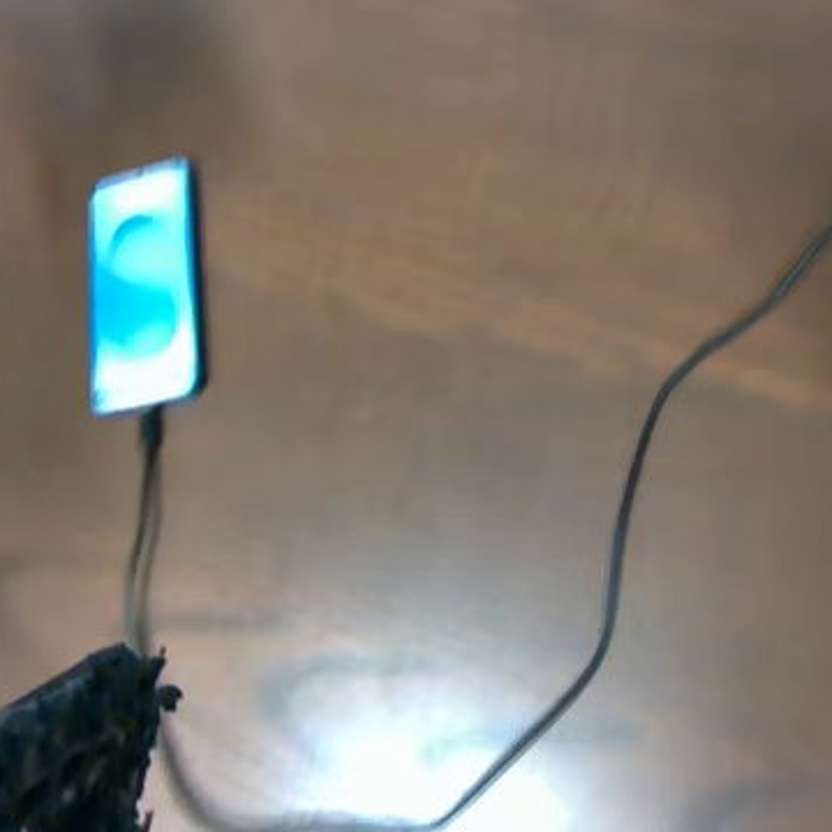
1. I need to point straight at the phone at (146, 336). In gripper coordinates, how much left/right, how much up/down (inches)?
Left by 8.7 inches, down by 3.1 inches
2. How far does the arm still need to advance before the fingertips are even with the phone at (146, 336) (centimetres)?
About 37.0 centimetres
